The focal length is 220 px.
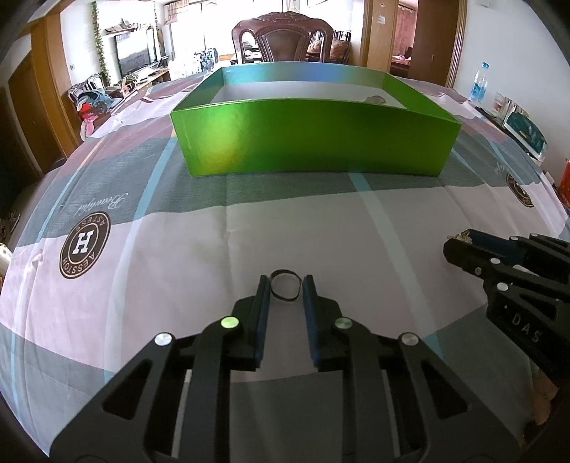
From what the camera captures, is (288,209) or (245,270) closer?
(245,270)

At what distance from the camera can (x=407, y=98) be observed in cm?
23.6

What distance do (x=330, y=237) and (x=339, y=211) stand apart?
2.8 cm

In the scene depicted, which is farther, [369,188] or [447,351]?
[369,188]

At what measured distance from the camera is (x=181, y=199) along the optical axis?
182 mm

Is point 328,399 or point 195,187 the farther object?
point 195,187

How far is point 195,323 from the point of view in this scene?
0.115m

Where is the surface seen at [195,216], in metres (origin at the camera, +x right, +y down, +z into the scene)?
(-0.073, -0.008, 0.169)

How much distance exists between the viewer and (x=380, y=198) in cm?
18.2

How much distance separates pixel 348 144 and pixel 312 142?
0.032 meters

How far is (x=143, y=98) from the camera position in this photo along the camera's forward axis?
1.395 ft

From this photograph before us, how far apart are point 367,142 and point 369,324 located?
147 millimetres

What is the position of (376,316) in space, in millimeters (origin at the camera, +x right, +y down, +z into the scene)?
(56, 55, 118)

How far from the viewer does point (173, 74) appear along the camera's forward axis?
330.8 cm

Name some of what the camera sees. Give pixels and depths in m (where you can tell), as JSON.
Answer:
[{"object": "thin black ring band", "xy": [284, 286]}, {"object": "green box", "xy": [314, 139], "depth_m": 0.173}]

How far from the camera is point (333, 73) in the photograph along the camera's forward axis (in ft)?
0.924

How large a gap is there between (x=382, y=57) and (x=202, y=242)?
94.48 inches

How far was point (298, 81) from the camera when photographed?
29.3 cm
